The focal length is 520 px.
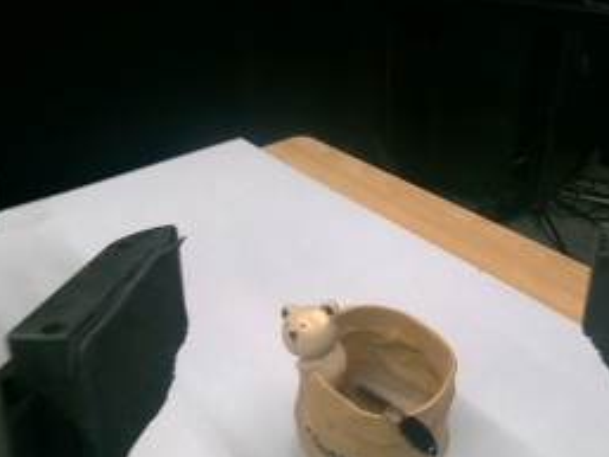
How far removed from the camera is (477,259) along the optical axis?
0.48 m

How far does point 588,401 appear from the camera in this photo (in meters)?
0.31

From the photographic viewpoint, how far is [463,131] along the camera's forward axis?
163.3 centimetres

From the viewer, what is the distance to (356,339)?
294 mm

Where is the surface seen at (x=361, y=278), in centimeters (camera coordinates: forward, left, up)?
(43.5, -4.9, -4.2)

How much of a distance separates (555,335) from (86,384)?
36.8 cm

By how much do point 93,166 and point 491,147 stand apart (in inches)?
46.27

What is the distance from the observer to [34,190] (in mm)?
1020

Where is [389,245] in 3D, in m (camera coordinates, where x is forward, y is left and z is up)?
(0.476, -0.080, -0.015)

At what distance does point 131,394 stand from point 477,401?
29.2cm

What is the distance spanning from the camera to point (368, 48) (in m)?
1.51

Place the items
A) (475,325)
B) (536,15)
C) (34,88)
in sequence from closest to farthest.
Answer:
(475,325)
(34,88)
(536,15)

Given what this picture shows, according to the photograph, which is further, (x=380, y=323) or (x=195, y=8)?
(x=195, y=8)

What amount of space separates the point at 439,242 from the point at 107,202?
358 millimetres

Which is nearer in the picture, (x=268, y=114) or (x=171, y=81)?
(x=171, y=81)

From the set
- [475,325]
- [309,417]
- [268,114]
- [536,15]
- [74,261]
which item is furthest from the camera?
[268,114]

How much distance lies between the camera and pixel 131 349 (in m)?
0.08

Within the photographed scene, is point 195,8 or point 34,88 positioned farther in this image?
point 195,8

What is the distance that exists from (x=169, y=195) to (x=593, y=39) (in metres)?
1.41

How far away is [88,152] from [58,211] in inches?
21.56

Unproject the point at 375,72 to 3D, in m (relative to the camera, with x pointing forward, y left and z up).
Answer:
(1.552, -0.219, 0.477)

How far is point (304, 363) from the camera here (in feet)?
0.82

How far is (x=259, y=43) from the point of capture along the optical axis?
4.226 feet
